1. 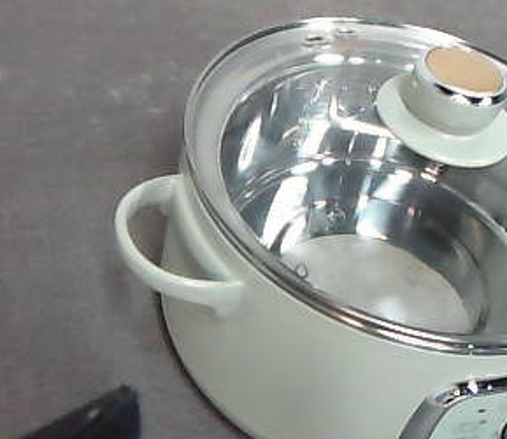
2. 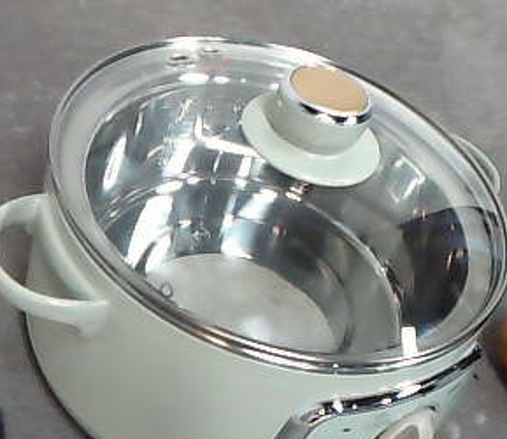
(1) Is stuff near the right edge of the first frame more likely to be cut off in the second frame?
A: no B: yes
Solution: A
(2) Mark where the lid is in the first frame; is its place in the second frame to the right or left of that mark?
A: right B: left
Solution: B
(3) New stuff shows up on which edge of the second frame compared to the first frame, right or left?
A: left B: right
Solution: B
